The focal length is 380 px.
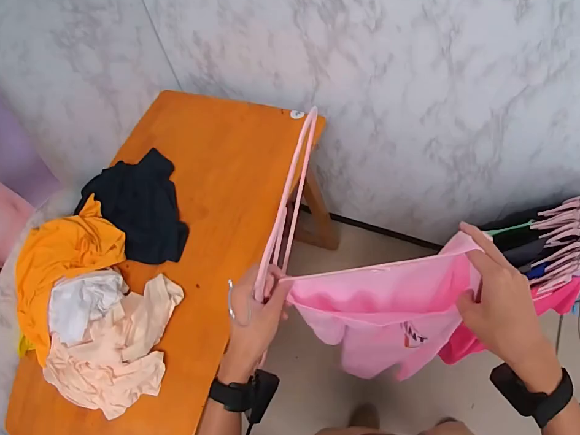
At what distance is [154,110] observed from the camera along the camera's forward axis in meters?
1.084

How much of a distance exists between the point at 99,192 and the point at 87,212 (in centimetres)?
6.1

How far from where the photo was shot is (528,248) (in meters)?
0.747

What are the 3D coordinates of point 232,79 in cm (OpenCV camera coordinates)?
(-19.1, -42.1, 110.9)

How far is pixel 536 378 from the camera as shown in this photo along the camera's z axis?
271 millimetres

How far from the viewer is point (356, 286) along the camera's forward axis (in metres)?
0.503

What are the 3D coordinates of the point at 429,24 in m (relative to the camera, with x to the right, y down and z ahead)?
(0.270, -0.410, 0.678)

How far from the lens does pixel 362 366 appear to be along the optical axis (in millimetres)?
766

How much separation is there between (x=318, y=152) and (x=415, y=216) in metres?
0.432

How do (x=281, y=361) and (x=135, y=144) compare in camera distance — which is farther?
(x=281, y=361)

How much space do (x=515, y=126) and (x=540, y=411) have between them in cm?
75.0

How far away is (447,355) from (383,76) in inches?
36.78

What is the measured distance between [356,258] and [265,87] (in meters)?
0.870

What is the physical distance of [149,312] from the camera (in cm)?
75.6

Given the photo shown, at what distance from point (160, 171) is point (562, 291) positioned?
45.43 inches

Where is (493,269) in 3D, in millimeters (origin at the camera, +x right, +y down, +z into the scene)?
(190, 49, 318)

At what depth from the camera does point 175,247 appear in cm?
84.6

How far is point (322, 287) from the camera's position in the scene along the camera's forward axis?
20.05 inches

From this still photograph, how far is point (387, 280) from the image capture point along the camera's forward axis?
466 millimetres
